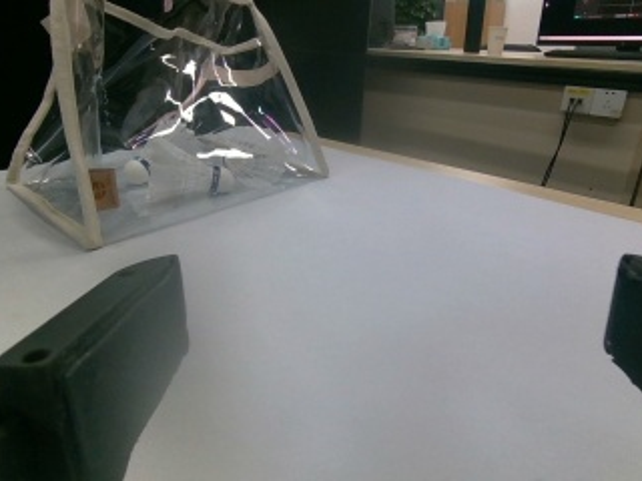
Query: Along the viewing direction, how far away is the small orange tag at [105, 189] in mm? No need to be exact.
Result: 360 mm
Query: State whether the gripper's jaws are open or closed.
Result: Open
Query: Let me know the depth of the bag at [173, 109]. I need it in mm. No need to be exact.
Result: 392 mm
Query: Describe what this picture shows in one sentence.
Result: A clear plastic bag with cream trim holding shuttlecocks sits on a white table in front of two dark gripper jaws, with a desk and a monitor in the background.
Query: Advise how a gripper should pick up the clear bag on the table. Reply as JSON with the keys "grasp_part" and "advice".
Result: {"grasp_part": "fabric-trimmed edge", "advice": "Pinch the cream trim rather than the slick clear plastic, and lift gently so the contents are not crushed."}
